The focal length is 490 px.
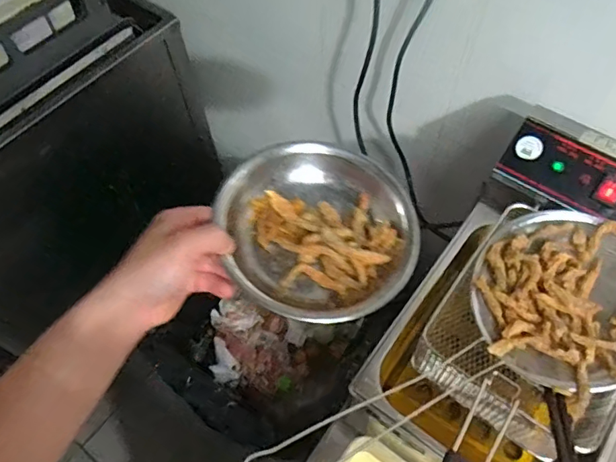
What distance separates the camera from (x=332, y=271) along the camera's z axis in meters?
0.435

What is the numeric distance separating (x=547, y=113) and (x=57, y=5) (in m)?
0.772

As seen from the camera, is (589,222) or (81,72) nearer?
(589,222)

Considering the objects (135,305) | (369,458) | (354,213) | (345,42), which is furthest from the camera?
(345,42)

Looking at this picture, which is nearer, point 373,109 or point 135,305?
point 135,305

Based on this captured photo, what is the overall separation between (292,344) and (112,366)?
2.217 feet

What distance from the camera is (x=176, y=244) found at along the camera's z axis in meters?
0.372

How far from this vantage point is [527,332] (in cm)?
49.8

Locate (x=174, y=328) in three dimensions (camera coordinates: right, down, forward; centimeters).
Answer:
(-35.9, 26.3, 133.4)

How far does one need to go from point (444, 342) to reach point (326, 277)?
9.66 inches

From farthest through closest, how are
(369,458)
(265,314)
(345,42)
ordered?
1. (265,314)
2. (345,42)
3. (369,458)

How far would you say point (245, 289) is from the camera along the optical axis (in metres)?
0.405

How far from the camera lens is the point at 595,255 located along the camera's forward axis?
52.6 cm

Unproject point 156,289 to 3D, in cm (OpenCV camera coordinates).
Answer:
(-11.1, 4.3, 36.6)

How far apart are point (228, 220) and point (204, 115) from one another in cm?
78.1

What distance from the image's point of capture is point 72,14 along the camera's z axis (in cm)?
83.6

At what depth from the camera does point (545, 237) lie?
545 millimetres

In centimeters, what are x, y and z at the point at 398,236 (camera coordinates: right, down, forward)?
(8.1, 0.5, 44.2)

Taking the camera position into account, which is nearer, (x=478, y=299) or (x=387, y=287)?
(x=387, y=287)

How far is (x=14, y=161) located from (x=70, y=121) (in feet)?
0.377

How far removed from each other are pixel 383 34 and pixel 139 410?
44.36 inches

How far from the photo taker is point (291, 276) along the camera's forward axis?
0.430 metres

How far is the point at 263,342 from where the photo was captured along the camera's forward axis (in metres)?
1.014
